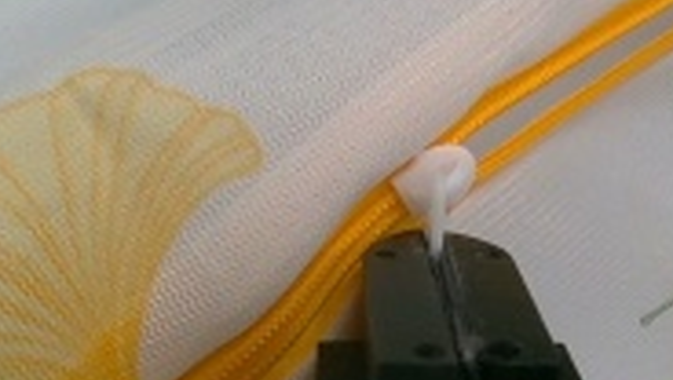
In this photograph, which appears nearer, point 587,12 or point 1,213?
point 1,213

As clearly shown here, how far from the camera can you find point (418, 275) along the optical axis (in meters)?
0.099

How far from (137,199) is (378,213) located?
37 mm

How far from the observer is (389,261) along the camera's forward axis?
0.105 meters

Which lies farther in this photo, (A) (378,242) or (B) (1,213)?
(A) (378,242)

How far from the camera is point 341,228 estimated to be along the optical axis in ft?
0.380

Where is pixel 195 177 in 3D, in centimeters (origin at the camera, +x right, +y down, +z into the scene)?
(-1.8, -0.1, 10.2)

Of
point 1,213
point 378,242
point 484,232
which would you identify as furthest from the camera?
point 484,232

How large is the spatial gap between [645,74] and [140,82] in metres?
0.115

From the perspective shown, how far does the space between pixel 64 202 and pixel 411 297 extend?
0.142 feet

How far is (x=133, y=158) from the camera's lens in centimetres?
10.0

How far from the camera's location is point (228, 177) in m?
0.103

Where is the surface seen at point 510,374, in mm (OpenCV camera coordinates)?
(18, 19, 79)

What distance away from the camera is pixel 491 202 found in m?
0.142

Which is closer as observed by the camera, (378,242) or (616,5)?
(378,242)

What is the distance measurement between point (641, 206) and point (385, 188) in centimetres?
7.1

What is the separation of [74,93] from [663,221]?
12.2 centimetres

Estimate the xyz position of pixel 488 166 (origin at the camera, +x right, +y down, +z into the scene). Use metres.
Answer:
(0.026, -0.004, 0.138)

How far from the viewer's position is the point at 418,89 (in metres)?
0.119

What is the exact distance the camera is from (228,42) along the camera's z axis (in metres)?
0.108

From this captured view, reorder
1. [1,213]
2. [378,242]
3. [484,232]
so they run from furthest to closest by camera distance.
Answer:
[484,232] → [378,242] → [1,213]

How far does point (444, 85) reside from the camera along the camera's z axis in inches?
4.81
